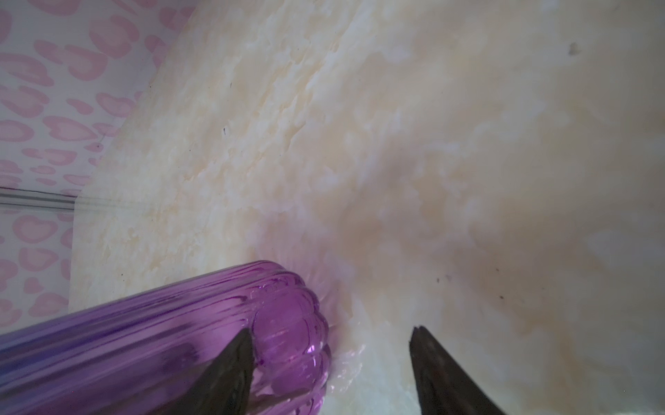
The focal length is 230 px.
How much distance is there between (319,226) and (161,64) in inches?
16.02

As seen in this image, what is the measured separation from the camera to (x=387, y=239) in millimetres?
141

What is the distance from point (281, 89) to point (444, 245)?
0.179m

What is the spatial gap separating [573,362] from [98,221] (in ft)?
2.264

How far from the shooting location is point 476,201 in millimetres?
118

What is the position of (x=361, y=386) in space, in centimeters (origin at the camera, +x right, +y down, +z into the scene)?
(1.8, 10.0, 14.0)

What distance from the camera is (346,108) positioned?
16.7cm

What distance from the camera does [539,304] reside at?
0.101 m

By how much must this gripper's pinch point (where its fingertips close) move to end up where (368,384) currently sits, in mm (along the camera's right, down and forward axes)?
(23, 47, 43)

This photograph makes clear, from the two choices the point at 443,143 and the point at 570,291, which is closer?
the point at 570,291

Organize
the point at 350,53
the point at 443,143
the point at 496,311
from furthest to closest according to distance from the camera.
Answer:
the point at 350,53 > the point at 443,143 > the point at 496,311

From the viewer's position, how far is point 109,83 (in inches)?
16.54

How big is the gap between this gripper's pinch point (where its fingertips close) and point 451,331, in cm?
6.7

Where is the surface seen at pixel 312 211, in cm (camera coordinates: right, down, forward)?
(-1.4, 0.2, 17.4)

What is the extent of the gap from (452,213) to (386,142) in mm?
56

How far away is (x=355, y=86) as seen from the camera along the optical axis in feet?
0.541

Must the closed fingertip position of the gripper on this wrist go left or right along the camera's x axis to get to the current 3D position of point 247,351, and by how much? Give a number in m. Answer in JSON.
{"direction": "left", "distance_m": 0.030}

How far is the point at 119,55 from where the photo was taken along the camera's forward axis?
0.387m

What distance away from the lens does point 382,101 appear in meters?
0.152

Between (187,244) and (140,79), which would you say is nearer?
(187,244)

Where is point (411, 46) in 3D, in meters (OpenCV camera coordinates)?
(0.051, -0.095, 0.145)

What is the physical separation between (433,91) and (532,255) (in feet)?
0.308

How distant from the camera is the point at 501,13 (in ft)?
0.395

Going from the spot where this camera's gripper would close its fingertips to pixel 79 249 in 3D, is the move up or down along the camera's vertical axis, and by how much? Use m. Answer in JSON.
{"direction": "down", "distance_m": 0.037}

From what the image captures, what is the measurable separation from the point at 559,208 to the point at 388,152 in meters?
0.084

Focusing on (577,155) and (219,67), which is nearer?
(577,155)

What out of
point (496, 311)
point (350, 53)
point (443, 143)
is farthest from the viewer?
point (350, 53)
